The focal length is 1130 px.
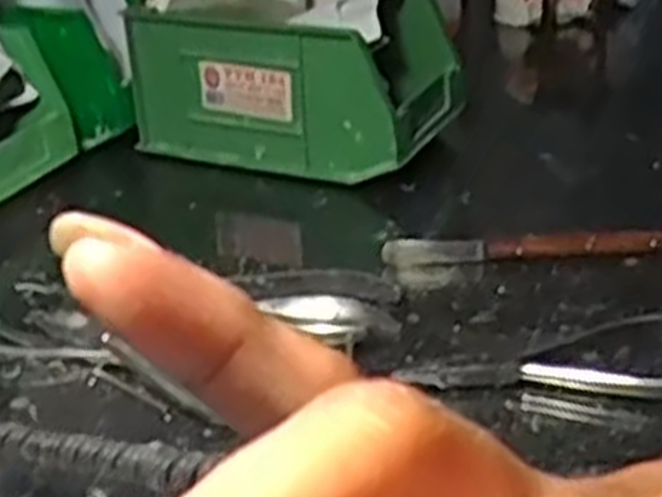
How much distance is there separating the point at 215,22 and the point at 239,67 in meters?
0.028

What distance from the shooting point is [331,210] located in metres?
0.616

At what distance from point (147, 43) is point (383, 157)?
0.506ft

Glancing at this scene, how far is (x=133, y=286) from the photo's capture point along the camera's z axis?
135mm

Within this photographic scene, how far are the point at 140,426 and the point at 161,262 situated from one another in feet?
0.967

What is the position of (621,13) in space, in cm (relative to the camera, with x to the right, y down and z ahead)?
(22.4, -18.1, 88.1)

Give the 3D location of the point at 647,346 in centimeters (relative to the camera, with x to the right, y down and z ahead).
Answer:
(12.4, 3.9, 45.2)

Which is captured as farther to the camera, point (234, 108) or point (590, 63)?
point (590, 63)

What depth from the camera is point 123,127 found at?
25.67 inches

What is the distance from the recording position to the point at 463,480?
0.422 feet

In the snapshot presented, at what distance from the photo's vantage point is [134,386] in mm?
446

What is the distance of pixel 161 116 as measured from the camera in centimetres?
65.2

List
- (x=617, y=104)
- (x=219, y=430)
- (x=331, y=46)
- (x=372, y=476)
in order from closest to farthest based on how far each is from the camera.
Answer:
(x=372, y=476) → (x=219, y=430) → (x=331, y=46) → (x=617, y=104)

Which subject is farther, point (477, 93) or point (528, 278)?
point (477, 93)

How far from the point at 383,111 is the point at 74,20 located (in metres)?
0.190

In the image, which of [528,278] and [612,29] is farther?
[612,29]

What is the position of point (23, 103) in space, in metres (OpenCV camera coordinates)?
(-0.168, -0.079, 0.608)

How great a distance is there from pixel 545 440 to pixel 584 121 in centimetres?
47.8

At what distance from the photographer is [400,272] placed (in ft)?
1.731

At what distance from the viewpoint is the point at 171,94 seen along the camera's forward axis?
0.643m

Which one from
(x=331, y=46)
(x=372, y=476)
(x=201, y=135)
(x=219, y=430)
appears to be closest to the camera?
(x=372, y=476)

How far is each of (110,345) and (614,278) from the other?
0.219 metres

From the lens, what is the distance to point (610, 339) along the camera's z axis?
0.454 m
